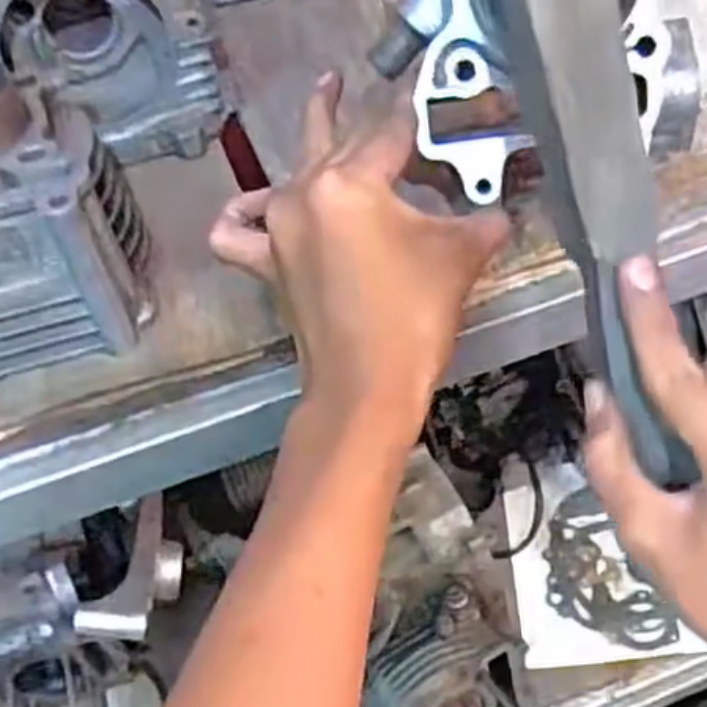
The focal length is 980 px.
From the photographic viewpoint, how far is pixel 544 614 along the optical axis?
3.092 feet

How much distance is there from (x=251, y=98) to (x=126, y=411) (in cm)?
21.5

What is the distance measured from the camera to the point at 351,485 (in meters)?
0.358

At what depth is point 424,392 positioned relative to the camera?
0.379m

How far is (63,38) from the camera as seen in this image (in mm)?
537

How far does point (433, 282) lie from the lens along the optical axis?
0.389 metres

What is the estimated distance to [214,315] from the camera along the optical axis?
1.431ft

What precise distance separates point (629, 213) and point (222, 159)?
256mm

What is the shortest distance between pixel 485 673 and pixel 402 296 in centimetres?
41.8

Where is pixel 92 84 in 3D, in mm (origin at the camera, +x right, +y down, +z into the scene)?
(-132, -136, 533)

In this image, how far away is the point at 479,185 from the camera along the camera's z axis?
42.0cm

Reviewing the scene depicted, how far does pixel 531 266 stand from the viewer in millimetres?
450

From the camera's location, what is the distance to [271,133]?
53.2 cm

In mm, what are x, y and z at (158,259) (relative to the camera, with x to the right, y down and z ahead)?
(-89, -42, 470)

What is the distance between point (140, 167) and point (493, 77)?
7.97 inches

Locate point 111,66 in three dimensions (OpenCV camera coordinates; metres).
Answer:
(-0.121, -0.143, 0.526)
